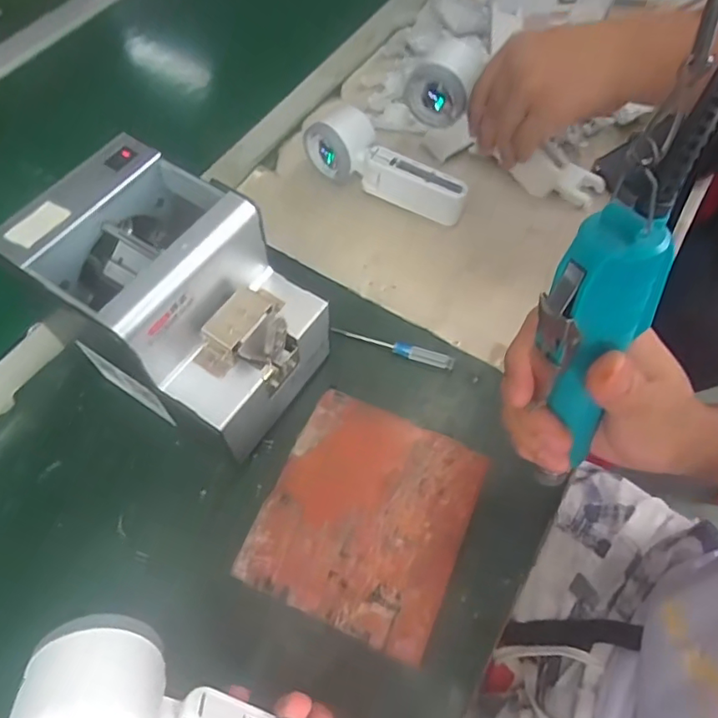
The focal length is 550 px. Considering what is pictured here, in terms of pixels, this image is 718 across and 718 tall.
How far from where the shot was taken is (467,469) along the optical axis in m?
0.39

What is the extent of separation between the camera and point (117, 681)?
232 millimetres

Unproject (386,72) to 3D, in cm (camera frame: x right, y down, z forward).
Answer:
(3.4, -35.0, 67.1)

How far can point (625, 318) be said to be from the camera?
23.5 centimetres

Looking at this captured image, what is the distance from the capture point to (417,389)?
47.0 centimetres

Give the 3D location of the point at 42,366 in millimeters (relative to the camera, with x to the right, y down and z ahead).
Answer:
(-261, 6, 453)

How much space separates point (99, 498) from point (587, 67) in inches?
18.66

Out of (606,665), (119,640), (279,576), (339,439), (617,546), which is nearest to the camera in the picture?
(119,640)

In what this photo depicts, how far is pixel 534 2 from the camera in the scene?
0.70 metres

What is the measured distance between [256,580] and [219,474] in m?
0.10

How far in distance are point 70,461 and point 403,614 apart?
0.27 m

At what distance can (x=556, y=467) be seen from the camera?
29.7 centimetres

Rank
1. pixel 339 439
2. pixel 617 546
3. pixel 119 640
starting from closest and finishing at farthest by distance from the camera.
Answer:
pixel 119 640 → pixel 339 439 → pixel 617 546

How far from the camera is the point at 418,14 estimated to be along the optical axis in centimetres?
69.6

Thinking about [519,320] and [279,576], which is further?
[519,320]

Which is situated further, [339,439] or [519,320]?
[519,320]

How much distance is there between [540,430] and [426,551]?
0.12 m

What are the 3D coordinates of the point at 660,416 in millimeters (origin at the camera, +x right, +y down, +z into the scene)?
(146, 28, 266)

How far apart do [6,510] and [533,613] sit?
49.1cm

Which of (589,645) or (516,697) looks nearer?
(589,645)

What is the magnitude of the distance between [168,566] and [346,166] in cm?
39.8

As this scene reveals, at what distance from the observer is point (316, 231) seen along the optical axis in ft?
1.78

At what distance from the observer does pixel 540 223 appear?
535 mm
